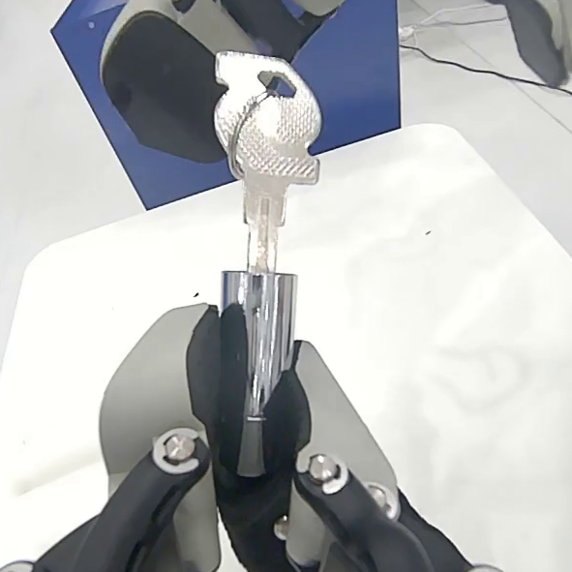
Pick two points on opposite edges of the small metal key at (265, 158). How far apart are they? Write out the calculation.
True size ≈ 5.7 cm
Opposite edges: (262, 272), (269, 58)
Size in the image = √((269 − 262)² + (272 − 58)²) = 214 px
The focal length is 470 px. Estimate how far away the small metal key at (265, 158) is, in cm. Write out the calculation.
Distance = focal length × true size ÷ size in the image = 470 × 5.7 ÷ 214 = 12.5 cm
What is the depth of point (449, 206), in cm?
49.5
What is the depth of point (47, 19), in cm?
370.6
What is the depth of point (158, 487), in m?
0.087
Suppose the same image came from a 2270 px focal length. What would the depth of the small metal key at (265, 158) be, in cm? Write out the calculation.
Distance = focal length × true size ÷ size in the image = 2270 × 5.7 ÷ 214 = 60.5 cm
